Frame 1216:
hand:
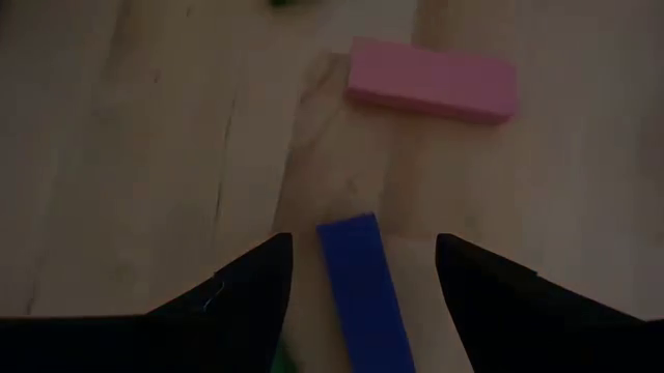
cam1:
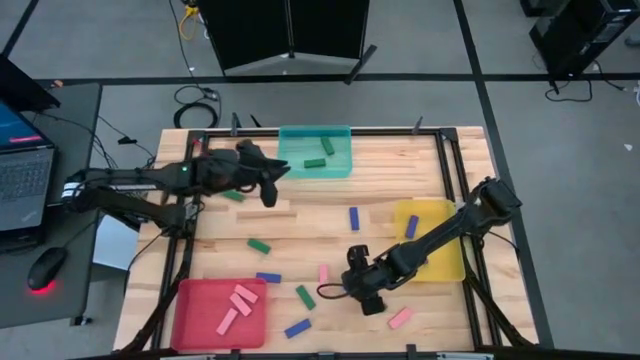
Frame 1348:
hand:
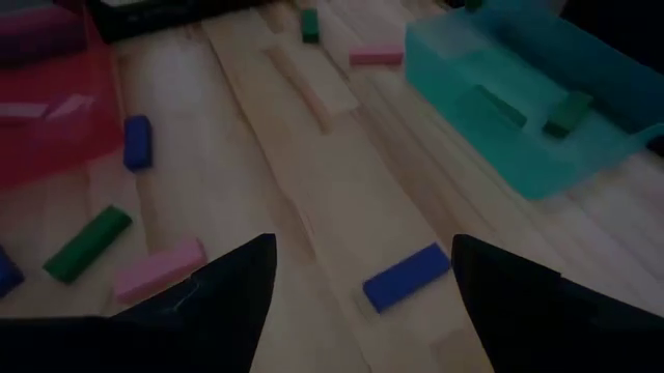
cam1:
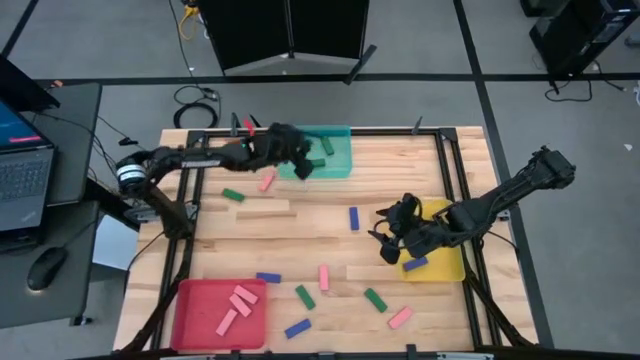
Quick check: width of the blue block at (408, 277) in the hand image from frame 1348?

27 mm

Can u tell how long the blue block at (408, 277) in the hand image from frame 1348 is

77 mm

